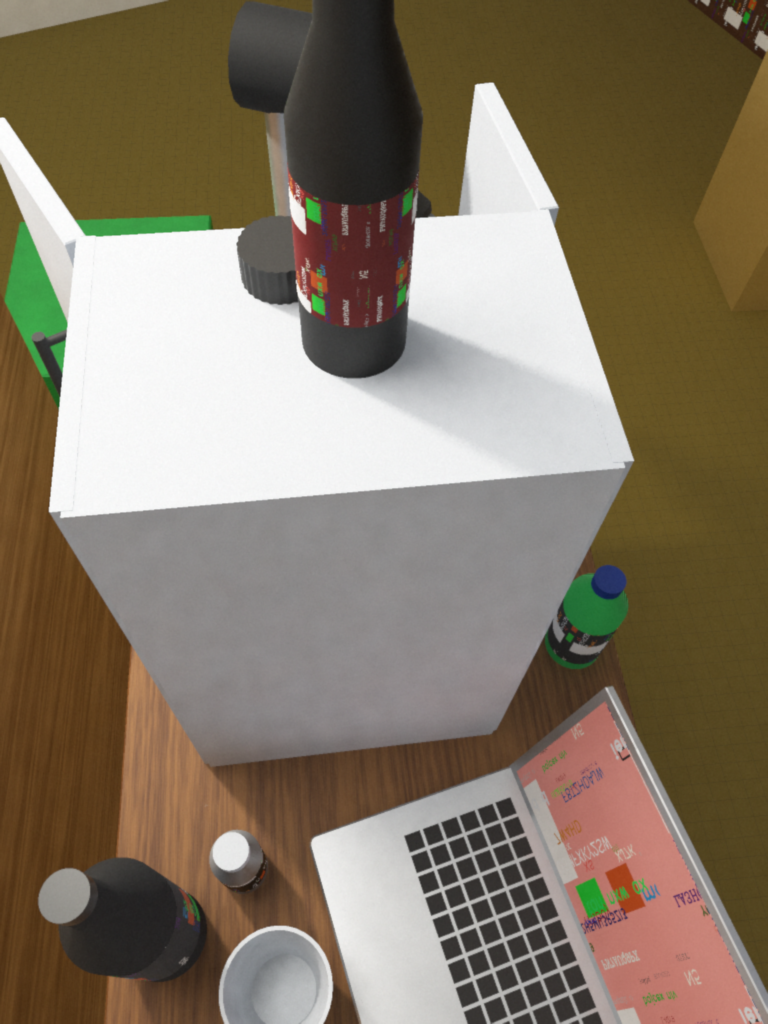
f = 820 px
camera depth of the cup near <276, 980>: 0.724 m
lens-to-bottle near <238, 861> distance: 0.686 m
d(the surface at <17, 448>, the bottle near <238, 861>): 0.654 m
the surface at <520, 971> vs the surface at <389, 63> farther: The surface at <520, 971>
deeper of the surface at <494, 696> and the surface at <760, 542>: The surface at <760, 542>
